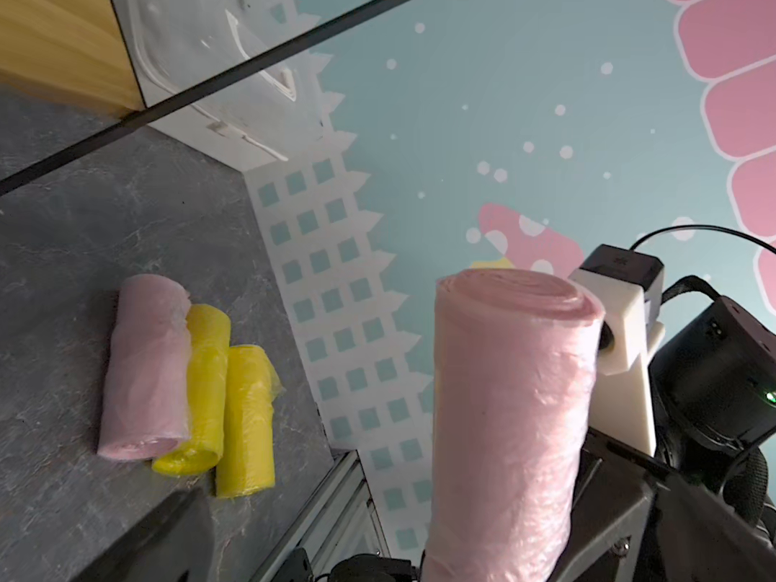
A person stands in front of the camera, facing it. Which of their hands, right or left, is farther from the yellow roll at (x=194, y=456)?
left
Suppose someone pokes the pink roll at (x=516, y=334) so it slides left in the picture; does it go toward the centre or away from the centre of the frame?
toward the centre
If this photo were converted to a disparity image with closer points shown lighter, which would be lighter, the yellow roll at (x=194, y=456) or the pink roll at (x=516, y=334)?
the pink roll
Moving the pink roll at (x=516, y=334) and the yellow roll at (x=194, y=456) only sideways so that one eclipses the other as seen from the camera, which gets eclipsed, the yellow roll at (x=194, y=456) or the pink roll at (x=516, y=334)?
the yellow roll
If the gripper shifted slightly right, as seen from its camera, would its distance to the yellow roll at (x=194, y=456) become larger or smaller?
larger
